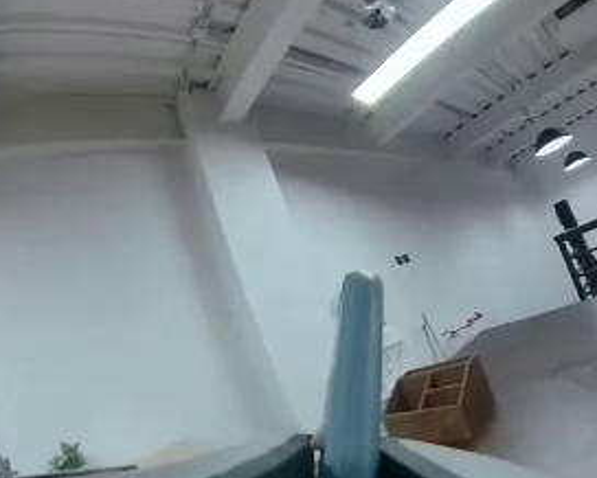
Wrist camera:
**Question:** Which is more close to camera, the spot at pixel column 124, row 382 or the spot at pixel column 420, row 253?
**Answer:** the spot at pixel column 124, row 382

**Question:** Is the distance from the camera to the spot at pixel column 273, row 283 greater than the distance to the spot at pixel column 538, row 272?
**Answer:** no

**Question:** Which sits in front relative to the camera, the spot at pixel column 494, row 343 or the spot at pixel column 137, row 71?
**Answer:** the spot at pixel column 494, row 343

**Question:** What's the depth to the spot at pixel column 402, row 358? A rough figure will do.
**Answer:** 212 centimetres

